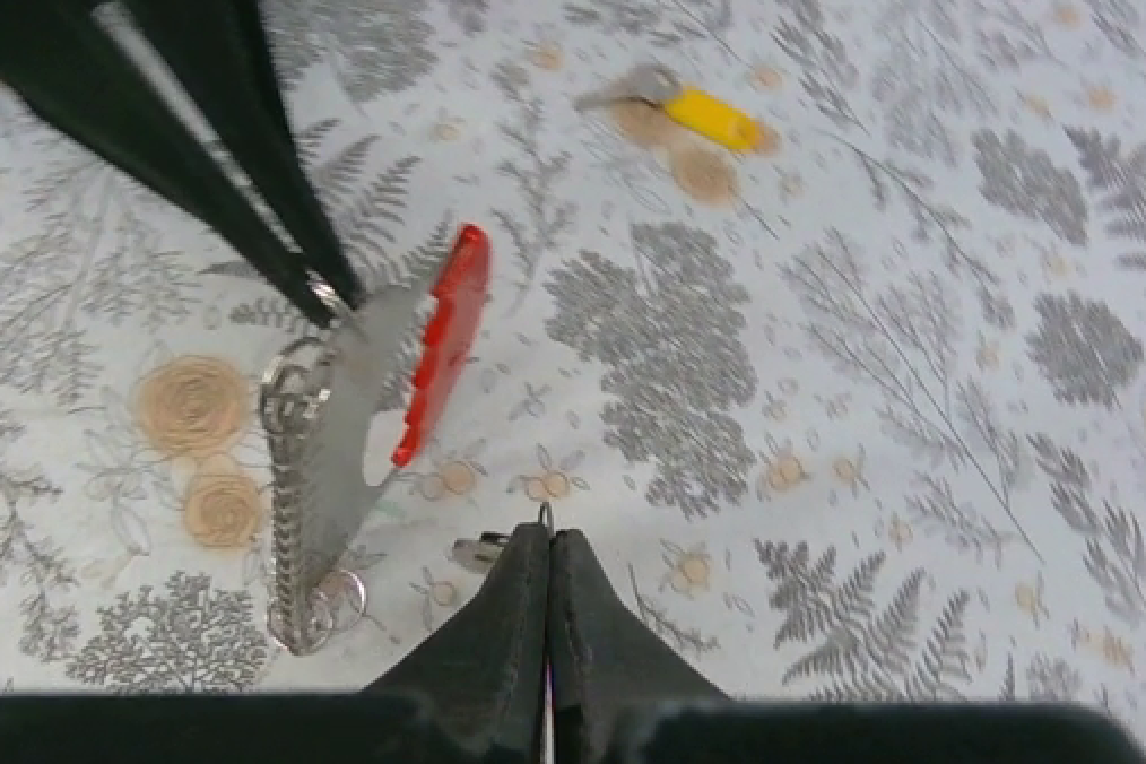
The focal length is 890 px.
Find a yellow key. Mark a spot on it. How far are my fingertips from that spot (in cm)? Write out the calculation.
Where the fingertips would meet: at (550, 550), depth ≈ 14.9 cm
Yellow key: at (690, 107), depth ≈ 40.3 cm
Ahead = object depth - fingertip depth = 40.3 - 14.9 = 25.4 cm
Right of the fingertips ≈ 6.3 cm
Down from the fingertips ≈ -17.0 cm
Distance = √(ahead² + right² + down²) = √(25.4² + 6.3² + (-17.0)²) = 31.2 cm
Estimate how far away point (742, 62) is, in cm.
42.5
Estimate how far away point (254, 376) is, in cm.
32.2
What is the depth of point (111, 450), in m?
0.30
